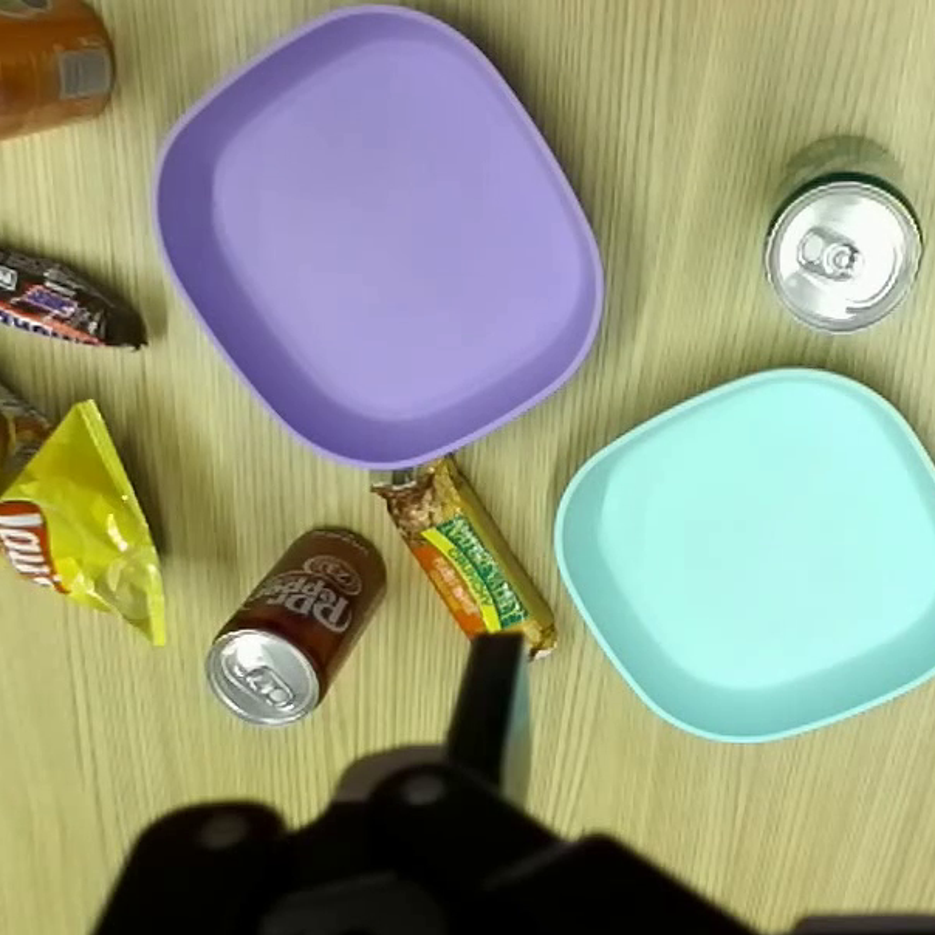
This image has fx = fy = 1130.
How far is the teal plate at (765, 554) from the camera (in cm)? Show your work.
True size ≈ 18.3 cm
Edge pixels: (688, 400), (845, 716)
Size in pixels = √((845 − 688)² + (716 − 400)²) = 353 px
Depth = focal length × true size ÷ size in pixels = 1130 × 18.3 ÷ 353 = 58.6 cm
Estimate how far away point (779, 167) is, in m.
0.490
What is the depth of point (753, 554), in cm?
57.4
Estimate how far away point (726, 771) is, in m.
0.640
